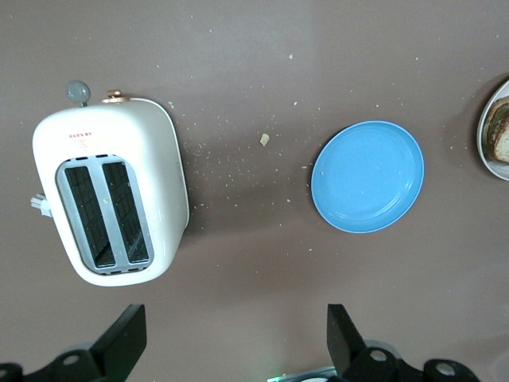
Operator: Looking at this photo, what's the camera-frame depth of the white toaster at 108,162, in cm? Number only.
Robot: 34.1
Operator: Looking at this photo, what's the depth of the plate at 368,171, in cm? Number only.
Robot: 53.5
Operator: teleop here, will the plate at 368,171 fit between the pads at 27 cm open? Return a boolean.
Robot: True
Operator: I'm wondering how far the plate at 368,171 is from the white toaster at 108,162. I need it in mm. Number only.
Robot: 409
